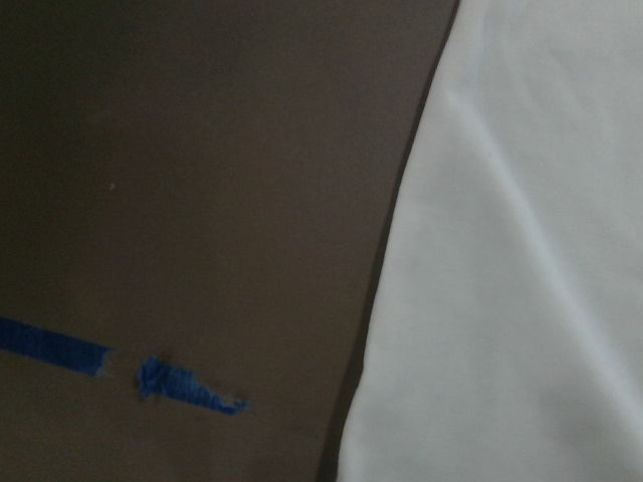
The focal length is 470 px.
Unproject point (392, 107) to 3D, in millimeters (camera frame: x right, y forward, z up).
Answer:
(25, 164, 48)

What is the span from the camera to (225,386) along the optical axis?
0.520 feet

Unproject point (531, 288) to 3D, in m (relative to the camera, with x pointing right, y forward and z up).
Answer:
(0.074, 0.164, -0.016)

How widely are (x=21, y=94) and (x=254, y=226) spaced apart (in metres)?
0.09

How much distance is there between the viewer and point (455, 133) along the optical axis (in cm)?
16.4

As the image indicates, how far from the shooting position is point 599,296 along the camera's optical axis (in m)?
0.17

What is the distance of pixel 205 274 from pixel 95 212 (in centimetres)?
4.2

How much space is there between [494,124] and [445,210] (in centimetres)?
3.6

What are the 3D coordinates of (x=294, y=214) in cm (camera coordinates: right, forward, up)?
(-0.9, 16.1, 1.0)

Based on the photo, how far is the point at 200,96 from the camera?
0.16 meters

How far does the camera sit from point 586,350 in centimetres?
16.5

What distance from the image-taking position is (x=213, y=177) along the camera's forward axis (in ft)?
0.53

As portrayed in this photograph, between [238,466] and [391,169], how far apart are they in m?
0.11

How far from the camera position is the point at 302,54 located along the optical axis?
0.533 ft

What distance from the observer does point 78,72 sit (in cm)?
15.8

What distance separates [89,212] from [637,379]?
0.653 feet

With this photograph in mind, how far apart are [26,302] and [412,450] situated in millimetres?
140

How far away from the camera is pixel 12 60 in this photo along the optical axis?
157 mm
